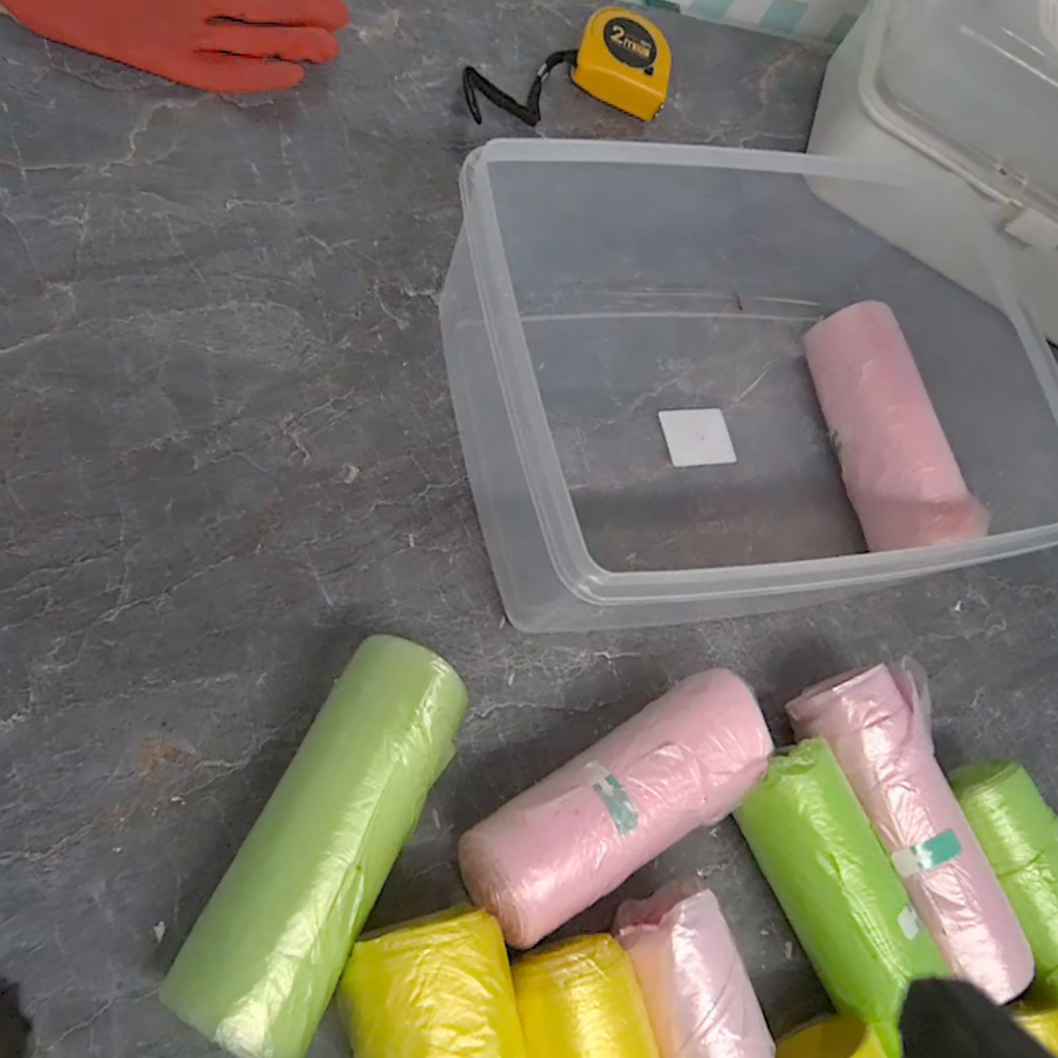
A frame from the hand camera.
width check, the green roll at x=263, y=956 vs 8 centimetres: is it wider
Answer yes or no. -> no
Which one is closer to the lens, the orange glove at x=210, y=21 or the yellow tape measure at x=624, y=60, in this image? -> orange glove
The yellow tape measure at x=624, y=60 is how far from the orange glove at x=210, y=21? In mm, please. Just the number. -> 240
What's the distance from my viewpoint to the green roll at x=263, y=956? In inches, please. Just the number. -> 11
